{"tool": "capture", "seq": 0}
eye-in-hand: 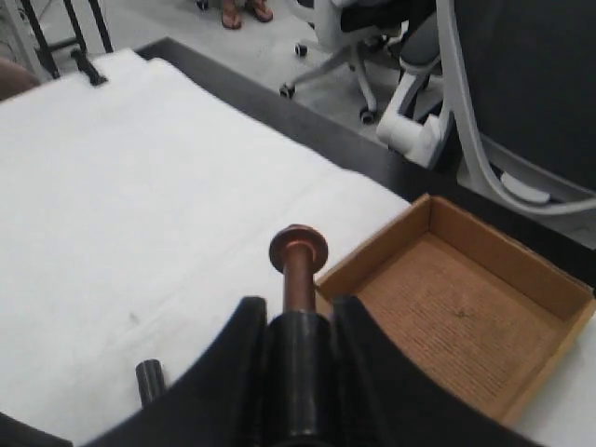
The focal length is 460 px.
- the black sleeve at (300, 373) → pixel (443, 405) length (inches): 1.4
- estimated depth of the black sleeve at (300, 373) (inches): 3.8
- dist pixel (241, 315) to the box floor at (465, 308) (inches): 12.9
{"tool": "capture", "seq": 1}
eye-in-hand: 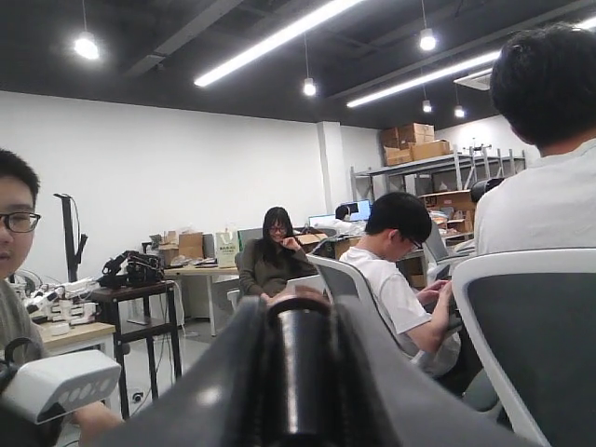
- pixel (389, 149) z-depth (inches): 298.4
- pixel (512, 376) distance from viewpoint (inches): 29.8
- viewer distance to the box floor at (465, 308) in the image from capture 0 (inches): 15.2
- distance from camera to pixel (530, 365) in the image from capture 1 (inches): 28.5
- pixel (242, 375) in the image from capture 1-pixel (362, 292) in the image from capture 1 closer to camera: pixel (242, 375) in the image from capture 1
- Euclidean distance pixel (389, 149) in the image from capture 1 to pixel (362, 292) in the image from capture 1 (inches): 239.3
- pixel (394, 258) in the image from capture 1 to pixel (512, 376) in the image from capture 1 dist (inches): 43.4
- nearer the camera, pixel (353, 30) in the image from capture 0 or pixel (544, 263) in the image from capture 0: pixel (544, 263) in the image from capture 0
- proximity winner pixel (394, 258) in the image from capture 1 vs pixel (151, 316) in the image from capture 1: pixel (394, 258) in the image from capture 1
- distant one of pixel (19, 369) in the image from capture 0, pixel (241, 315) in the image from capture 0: pixel (19, 369) in the image from capture 0
